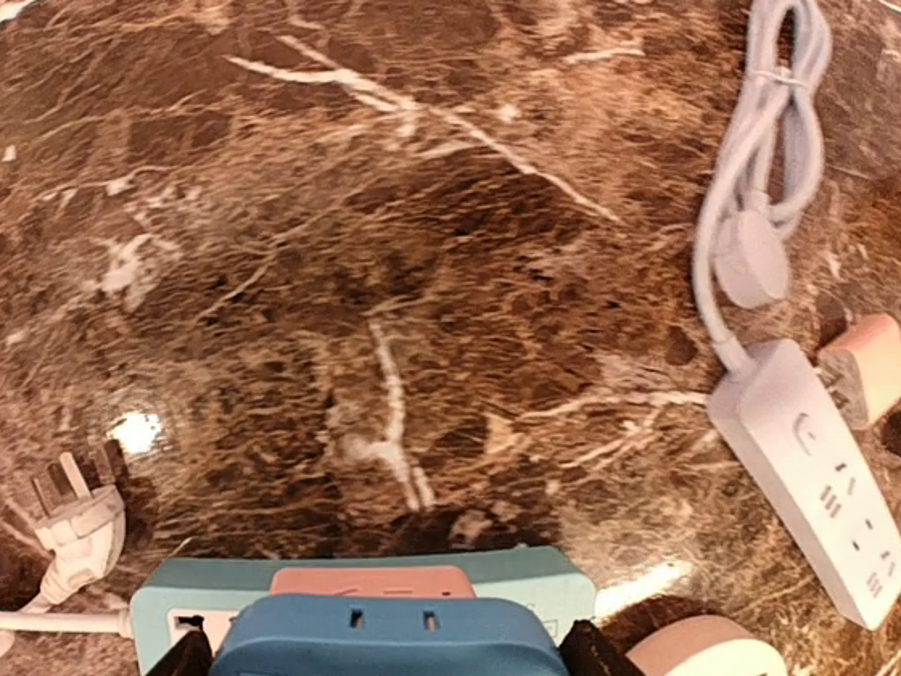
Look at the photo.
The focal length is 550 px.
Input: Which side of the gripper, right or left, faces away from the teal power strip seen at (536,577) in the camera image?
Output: left
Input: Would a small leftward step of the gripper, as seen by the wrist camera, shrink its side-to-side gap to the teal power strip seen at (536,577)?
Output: no
